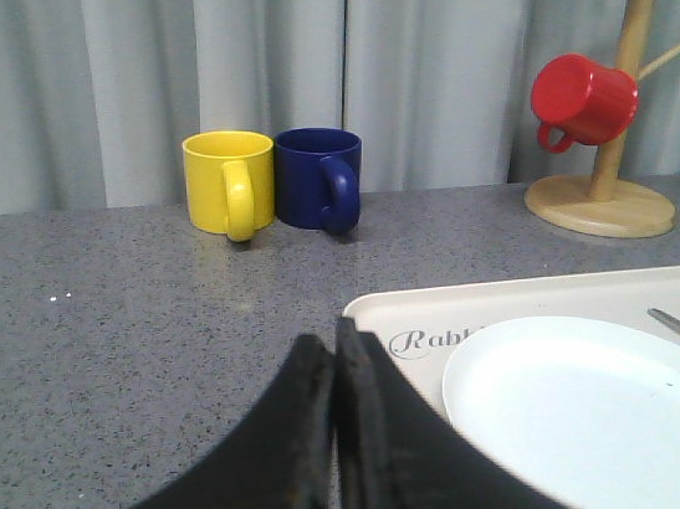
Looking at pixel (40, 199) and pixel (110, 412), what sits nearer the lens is pixel (110, 412).
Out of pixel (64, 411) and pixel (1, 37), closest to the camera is pixel (64, 411).
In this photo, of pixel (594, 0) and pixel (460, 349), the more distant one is pixel (594, 0).
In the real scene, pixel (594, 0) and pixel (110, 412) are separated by 621 mm, point to point.
